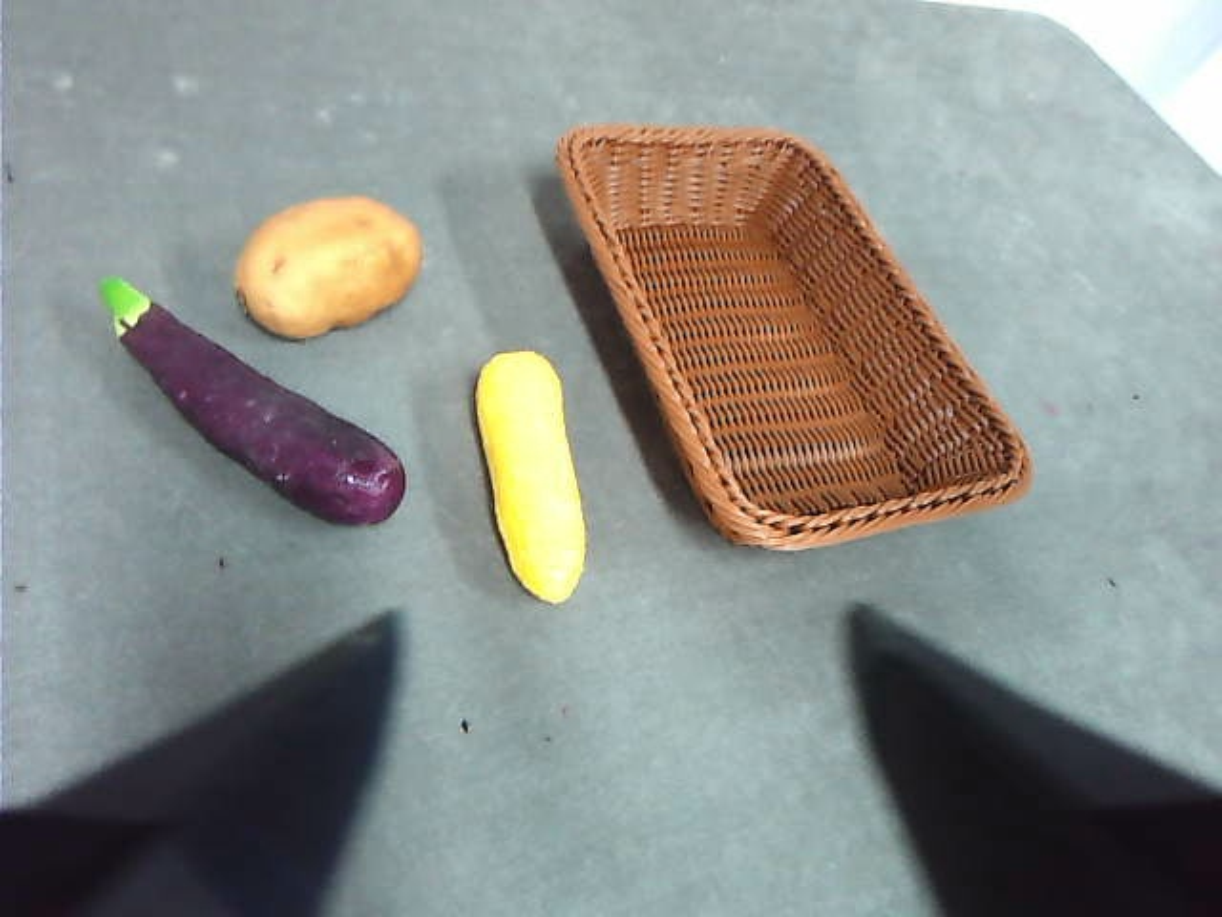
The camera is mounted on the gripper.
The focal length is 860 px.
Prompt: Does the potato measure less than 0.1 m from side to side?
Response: yep

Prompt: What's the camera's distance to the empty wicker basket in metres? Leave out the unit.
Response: 0.475

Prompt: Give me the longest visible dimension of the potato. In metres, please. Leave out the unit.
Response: 0.094

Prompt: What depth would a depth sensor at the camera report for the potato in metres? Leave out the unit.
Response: 0.417

